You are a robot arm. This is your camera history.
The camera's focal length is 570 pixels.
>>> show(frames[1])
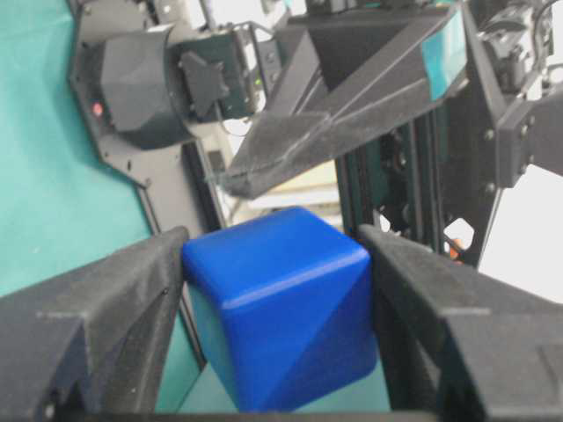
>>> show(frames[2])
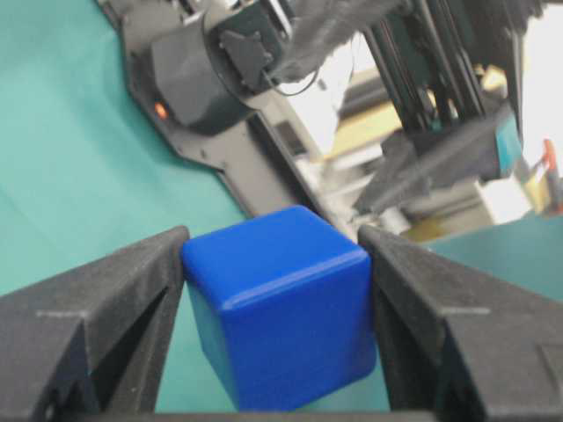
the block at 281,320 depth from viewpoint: 11.7 cm
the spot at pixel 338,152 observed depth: 211.5 cm
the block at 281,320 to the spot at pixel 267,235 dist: 2.5 cm
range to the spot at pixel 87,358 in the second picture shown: 9.1 cm
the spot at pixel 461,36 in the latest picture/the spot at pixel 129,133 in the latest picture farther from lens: The spot at pixel 129,133 in the latest picture
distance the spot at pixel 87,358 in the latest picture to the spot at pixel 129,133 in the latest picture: 49.9 cm
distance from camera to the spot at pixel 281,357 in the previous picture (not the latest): 12.3 cm
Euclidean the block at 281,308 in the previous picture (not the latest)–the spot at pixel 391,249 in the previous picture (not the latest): 3.1 cm
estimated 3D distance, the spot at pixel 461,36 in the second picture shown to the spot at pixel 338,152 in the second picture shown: 185.5 cm
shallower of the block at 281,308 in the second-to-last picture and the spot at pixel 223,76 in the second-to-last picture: The block at 281,308 in the second-to-last picture
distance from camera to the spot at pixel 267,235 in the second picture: 13.5 cm
